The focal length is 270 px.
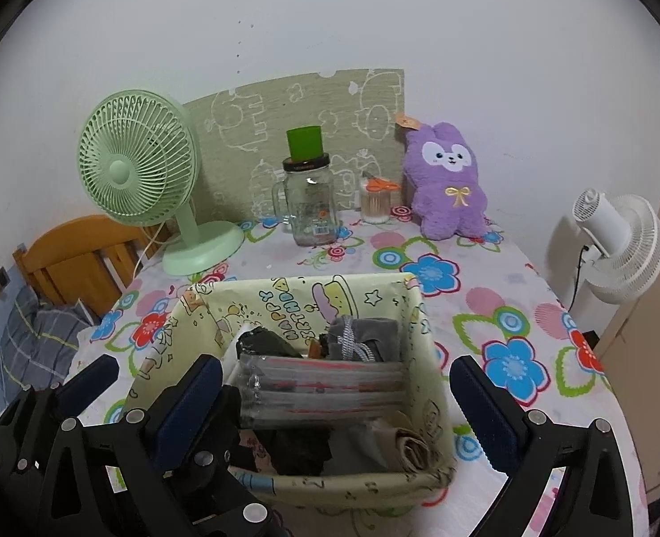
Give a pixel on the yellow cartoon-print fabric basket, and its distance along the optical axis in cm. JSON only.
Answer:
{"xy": [190, 331], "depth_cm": 20.7}

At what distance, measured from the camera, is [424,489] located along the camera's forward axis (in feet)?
0.278

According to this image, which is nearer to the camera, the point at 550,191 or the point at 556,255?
the point at 550,191

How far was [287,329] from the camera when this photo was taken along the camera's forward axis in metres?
0.233

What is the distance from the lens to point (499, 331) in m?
0.255

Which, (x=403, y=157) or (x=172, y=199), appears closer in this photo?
(x=172, y=199)

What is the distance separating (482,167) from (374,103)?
0.263 metres

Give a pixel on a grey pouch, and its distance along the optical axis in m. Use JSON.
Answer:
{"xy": [368, 334], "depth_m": 0.180}

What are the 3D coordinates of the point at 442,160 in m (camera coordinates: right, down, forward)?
(0.182, -0.177, 0.398)

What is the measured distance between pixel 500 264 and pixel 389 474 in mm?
356

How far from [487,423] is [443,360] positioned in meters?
0.184

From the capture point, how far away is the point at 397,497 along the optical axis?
8.6 cm

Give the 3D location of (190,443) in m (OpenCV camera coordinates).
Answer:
(-0.047, 0.057, 0.069)

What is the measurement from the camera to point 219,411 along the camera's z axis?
0.089m

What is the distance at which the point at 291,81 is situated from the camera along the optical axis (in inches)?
16.25

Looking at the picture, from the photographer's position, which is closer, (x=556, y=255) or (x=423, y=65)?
(x=423, y=65)

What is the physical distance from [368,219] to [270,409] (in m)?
0.405

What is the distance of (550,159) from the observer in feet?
1.487

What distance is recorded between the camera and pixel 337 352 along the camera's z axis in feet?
0.600
